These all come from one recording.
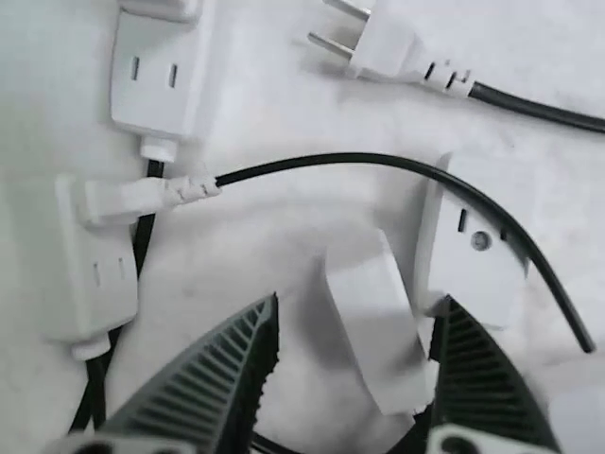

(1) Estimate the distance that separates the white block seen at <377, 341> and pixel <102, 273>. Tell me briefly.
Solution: Somewhere around 3.3 inches.
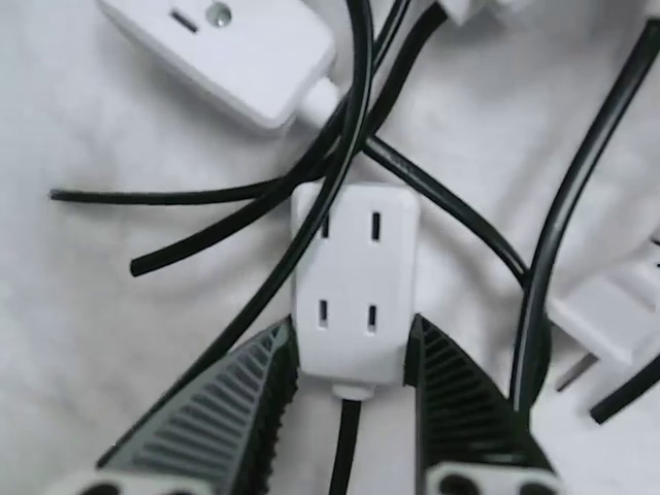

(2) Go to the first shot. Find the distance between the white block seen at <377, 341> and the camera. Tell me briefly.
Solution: About 4.7 inches from the camera.
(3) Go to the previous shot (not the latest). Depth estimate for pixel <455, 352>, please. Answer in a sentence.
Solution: The depth is 3.8 inches.
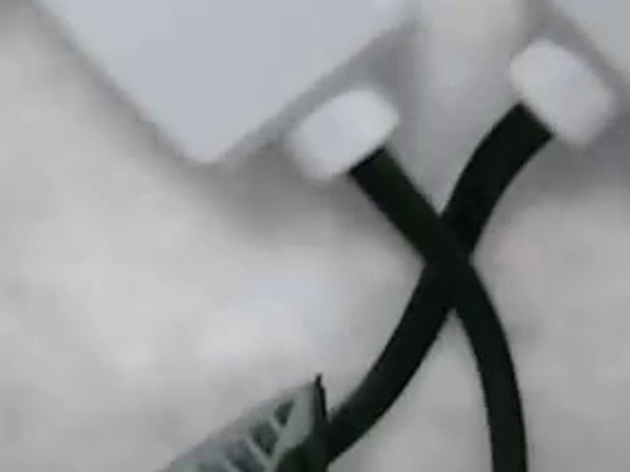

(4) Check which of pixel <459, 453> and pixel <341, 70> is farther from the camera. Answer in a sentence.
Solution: It's pixel <459, 453>.
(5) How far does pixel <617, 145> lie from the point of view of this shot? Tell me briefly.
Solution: Looks like 4.5 inches.
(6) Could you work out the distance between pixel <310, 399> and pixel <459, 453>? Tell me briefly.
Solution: roughly 0.9 inches
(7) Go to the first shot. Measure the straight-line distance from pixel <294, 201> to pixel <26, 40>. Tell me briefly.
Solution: Best guess: 4.3 inches.
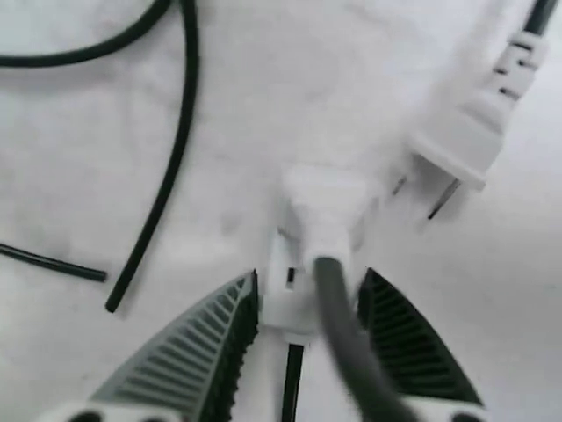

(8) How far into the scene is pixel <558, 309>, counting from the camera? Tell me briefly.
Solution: Estimated at 5.0 inches.
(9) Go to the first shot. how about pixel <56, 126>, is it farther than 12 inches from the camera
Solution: No.
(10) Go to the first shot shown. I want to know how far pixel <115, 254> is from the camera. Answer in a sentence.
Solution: Its depth is about 5.3 inches.
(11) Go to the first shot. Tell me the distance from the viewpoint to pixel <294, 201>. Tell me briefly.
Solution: About 5.7 inches from the camera.
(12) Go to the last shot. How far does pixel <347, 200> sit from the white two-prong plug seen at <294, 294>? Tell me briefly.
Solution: roughly 1.5 inches
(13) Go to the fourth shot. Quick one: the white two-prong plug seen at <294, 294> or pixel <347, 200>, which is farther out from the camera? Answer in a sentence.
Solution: The white two-prong plug seen at <294, 294>, it's more distant.
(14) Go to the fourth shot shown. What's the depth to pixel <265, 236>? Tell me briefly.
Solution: About 5.2 inches.
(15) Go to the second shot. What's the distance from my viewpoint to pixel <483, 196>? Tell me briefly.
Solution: 4.8 inches.
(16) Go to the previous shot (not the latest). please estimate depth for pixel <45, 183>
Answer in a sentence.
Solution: It's about 5.0 inches away.
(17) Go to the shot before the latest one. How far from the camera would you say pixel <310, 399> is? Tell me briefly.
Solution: Maybe 4.7 inches.
